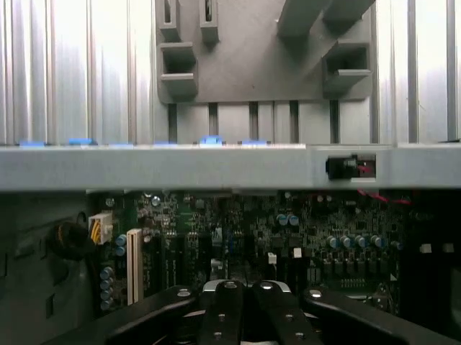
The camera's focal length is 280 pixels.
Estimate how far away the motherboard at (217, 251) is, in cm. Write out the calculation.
Real span ≈ 27.6 cm
Edge pixels: (98, 252), (398, 251)
Apparent span = √((398 − 98)² + (252 − 251)²) = 300 px
Distance from the camera = focal length × real span / apparent span = 280 × 27.6 / 300 = 25.8 cm
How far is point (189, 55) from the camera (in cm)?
24.9
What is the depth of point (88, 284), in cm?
24.8
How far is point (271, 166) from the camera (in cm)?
10.8
